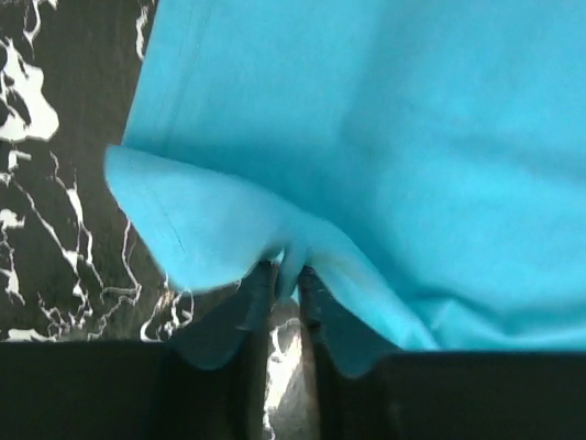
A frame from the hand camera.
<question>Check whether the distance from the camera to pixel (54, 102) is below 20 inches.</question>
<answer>Yes</answer>
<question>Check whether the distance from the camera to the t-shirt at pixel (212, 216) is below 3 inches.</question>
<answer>No</answer>
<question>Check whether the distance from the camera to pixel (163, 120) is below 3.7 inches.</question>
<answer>No</answer>
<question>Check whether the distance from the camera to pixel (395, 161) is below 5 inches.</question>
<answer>No</answer>
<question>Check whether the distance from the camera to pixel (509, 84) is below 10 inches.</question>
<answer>Yes</answer>
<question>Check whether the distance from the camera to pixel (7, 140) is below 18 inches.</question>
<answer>Yes</answer>
